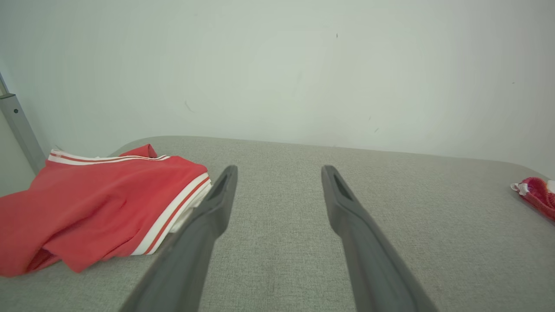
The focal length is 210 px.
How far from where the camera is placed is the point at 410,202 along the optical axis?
12.11 inches

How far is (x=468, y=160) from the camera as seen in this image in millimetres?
488

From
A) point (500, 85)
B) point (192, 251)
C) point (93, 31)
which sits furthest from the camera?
point (500, 85)

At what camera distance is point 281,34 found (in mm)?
522

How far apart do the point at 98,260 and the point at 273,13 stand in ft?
1.818

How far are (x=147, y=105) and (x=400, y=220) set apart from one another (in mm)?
652

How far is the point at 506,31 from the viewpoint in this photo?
519 mm

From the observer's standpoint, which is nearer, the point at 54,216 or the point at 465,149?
the point at 54,216

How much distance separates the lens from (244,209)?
270 millimetres

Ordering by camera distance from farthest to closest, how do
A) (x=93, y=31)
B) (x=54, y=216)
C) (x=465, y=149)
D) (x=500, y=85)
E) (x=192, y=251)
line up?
(x=465, y=149) → (x=500, y=85) → (x=93, y=31) → (x=54, y=216) → (x=192, y=251)

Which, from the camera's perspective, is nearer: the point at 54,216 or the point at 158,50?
the point at 54,216

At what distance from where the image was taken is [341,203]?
7.8cm

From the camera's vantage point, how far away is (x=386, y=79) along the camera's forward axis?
0.572m

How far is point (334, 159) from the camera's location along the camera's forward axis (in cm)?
41.0

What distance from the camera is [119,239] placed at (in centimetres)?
19.6

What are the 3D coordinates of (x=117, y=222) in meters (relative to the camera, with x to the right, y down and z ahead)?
(-0.159, 0.075, 0.209)

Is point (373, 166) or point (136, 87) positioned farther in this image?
point (136, 87)

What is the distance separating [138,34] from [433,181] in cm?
72.6

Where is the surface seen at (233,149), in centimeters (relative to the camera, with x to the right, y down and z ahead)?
(-8.1, 0.1, 41.4)

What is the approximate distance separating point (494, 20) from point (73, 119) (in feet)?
3.919

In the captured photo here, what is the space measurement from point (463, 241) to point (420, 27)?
0.514 meters

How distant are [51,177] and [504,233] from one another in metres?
0.590

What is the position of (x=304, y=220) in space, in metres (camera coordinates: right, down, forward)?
(0.036, 0.088, 0.260)
